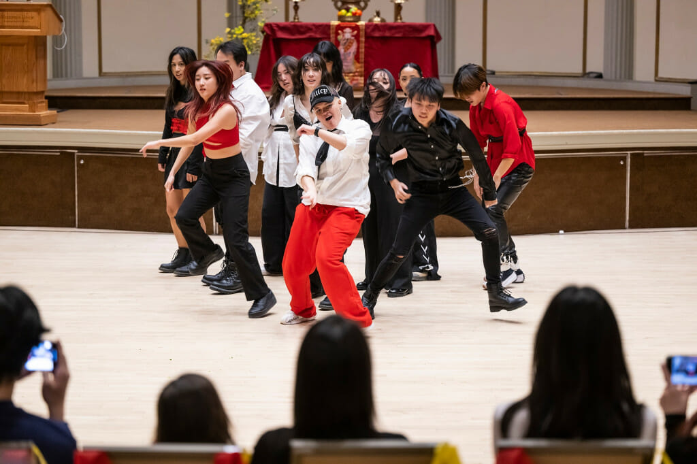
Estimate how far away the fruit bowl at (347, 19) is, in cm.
1671.8
